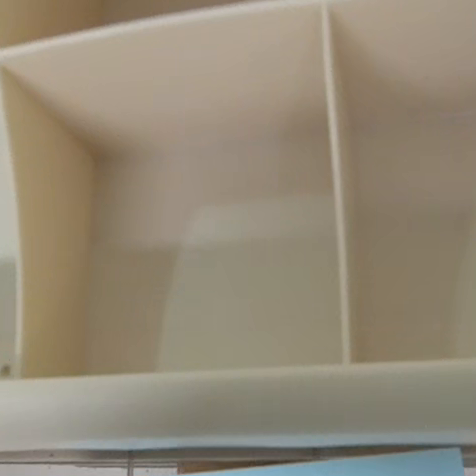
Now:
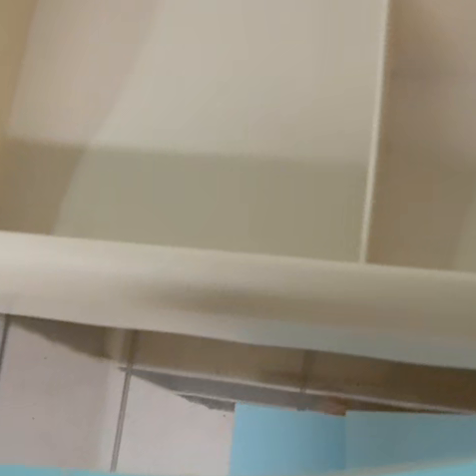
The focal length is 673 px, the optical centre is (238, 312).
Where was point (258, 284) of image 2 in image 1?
out of view
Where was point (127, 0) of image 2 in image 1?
out of view
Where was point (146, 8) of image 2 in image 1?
out of view
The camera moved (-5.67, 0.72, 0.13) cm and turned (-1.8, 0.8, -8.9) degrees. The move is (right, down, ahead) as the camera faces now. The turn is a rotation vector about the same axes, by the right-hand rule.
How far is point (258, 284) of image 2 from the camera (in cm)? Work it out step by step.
Match in image 1: out of view, so can't triangulate
Estimated depth ≈ 10.7 cm
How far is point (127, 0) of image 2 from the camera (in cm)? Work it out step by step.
Match in image 1: out of view, so can't triangulate
Estimated depth ≈ 14.9 cm
